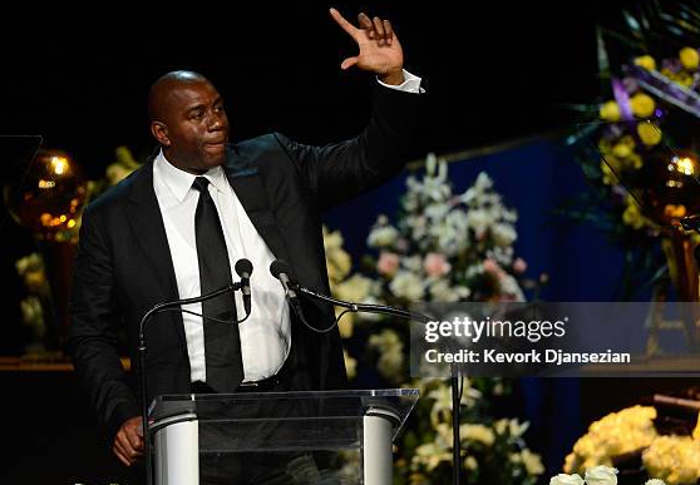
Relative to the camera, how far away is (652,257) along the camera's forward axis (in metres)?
10.0

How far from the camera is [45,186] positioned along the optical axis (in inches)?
374

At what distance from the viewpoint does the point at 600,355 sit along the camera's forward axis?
9.31m

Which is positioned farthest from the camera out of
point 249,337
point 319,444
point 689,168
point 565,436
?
point 565,436

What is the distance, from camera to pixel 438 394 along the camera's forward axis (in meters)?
10.0

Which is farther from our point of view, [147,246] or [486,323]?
[486,323]

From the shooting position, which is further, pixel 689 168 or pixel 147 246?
pixel 689 168

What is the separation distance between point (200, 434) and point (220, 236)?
1801mm

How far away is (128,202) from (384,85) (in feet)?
2.30

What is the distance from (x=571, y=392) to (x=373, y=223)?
109cm

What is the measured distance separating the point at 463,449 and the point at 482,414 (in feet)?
0.92

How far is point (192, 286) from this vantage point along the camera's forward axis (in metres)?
7.07

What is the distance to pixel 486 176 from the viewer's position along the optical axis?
10.3 meters

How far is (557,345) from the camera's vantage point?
941 cm

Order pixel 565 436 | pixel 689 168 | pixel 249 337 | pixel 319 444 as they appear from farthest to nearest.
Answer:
pixel 565 436, pixel 689 168, pixel 249 337, pixel 319 444

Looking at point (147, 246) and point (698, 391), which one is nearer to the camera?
point (147, 246)

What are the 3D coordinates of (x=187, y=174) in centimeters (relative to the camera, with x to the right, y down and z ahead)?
(-39, -16, 735)

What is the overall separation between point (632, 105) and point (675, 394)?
1228 mm

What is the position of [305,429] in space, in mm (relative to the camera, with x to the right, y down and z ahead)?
(-78, 326, 5343)

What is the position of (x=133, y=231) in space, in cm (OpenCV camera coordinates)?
(-51, -3, 721)

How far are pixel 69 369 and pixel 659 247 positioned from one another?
1.97m

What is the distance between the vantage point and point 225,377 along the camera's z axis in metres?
6.82

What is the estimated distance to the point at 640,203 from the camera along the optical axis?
8.56 meters
